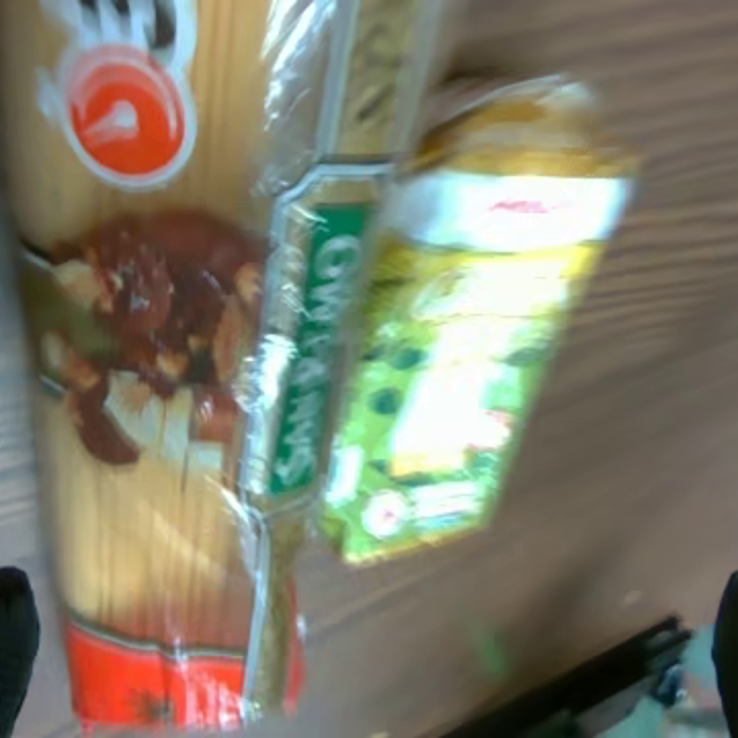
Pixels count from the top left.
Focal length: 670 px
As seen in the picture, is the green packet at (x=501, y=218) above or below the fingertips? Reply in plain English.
In the picture, the green packet at (x=501, y=218) is above the fingertips.
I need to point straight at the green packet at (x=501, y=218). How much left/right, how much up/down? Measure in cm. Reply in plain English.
Jog 2.9 cm right and 3.9 cm up.
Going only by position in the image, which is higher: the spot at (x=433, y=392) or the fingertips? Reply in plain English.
The spot at (x=433, y=392) is higher in the image.
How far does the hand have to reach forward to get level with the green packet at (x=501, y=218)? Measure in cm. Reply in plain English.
About 7.0 cm along the axis.
